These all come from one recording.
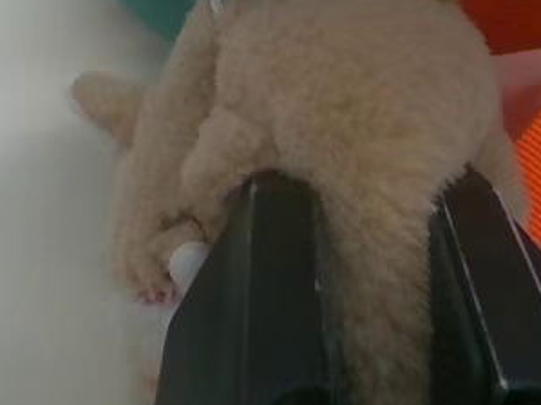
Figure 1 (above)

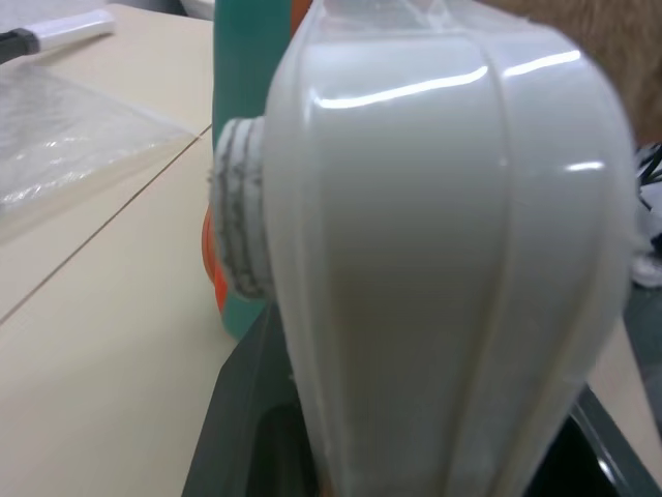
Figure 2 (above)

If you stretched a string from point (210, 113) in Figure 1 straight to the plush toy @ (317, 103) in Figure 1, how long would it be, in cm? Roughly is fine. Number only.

2

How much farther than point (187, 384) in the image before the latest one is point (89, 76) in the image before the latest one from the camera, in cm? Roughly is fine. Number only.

9

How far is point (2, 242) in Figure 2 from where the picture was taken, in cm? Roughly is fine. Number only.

30

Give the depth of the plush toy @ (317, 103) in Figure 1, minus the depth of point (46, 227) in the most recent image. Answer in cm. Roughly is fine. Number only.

-23

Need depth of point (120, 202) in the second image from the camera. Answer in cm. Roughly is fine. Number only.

33

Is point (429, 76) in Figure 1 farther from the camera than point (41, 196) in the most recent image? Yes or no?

no

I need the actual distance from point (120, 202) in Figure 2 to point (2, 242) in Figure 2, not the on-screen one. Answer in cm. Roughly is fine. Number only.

9

